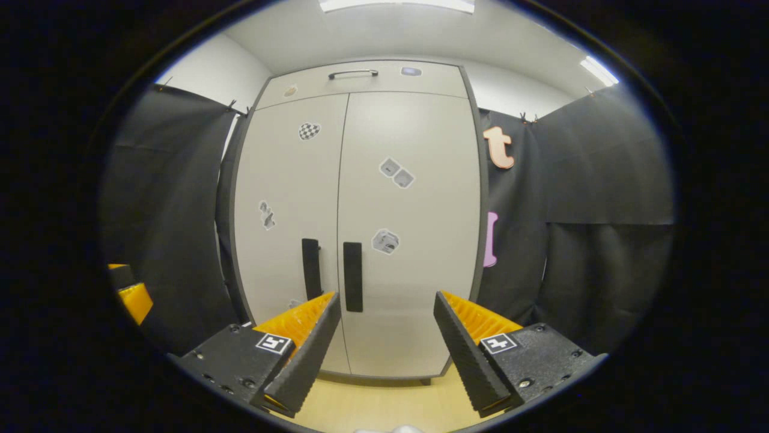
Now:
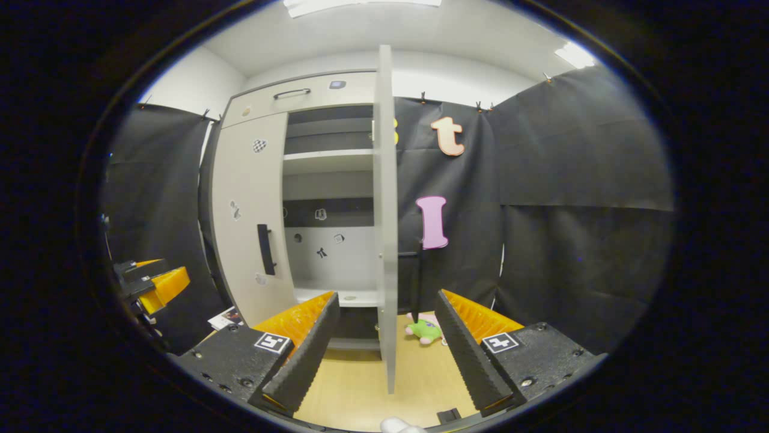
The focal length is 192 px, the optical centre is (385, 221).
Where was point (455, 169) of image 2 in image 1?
[506, 183]
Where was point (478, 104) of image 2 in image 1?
[523, 116]
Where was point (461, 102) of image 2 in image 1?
[507, 112]
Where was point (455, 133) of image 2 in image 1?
[505, 145]
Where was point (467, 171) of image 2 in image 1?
[517, 185]
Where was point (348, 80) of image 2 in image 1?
[423, 69]
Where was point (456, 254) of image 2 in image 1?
[501, 273]
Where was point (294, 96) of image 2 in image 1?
[357, 77]
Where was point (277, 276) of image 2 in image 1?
hidden
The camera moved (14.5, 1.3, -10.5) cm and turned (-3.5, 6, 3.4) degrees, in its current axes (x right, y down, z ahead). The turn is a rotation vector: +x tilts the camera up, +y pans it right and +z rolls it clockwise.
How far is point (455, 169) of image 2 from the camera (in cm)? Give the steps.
In image 1: (506, 183)
Lens distortion: too large to triangulate
Depth ≈ 105.0 cm
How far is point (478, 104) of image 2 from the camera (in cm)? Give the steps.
In image 1: (523, 116)
Lens distortion: too large to triangulate
Depth ≈ 105.0 cm
